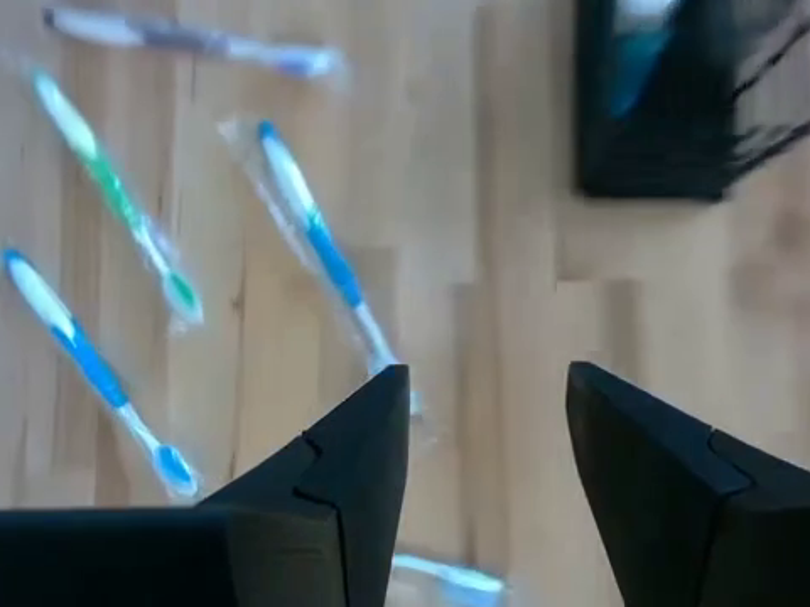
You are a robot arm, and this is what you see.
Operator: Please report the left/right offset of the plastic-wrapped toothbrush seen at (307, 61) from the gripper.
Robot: Left by 3.5 in.
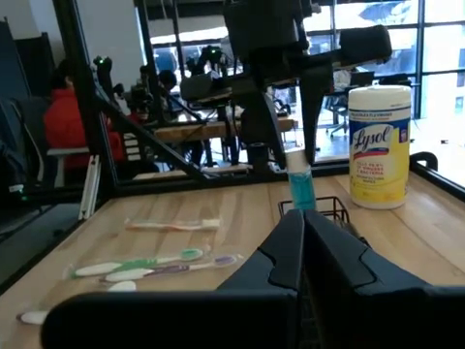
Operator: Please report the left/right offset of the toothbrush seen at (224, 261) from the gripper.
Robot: Left by 3.4 in.
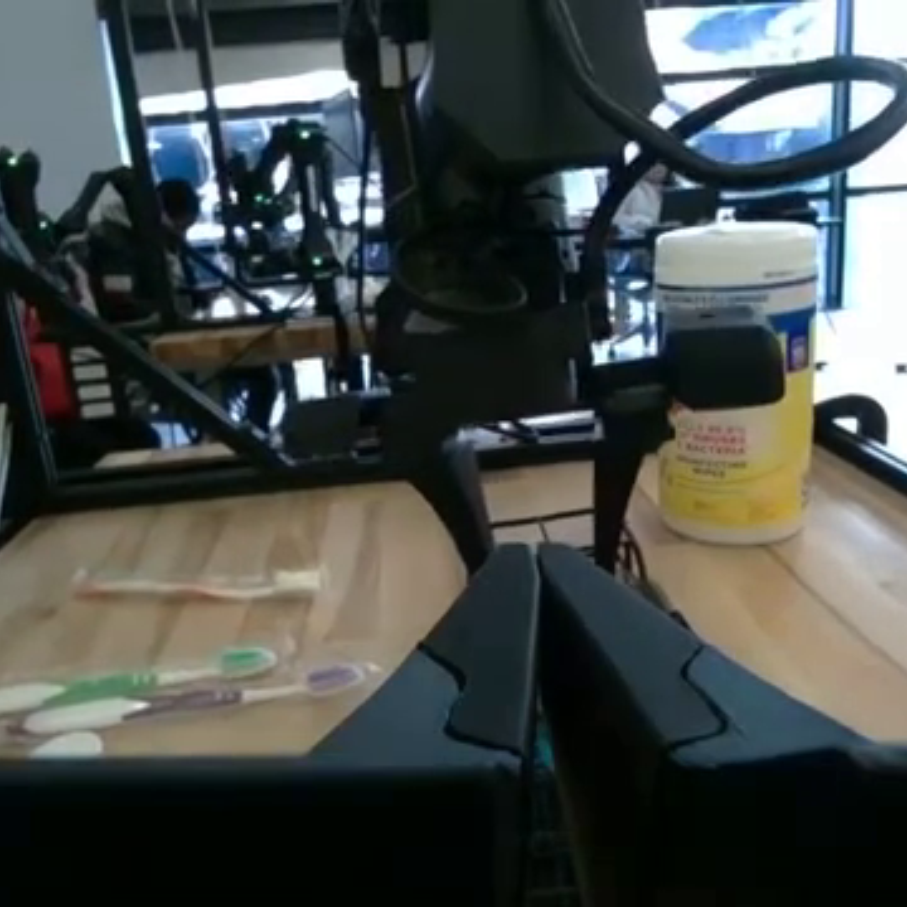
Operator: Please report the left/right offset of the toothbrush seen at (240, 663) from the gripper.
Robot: Left by 5.6 in.
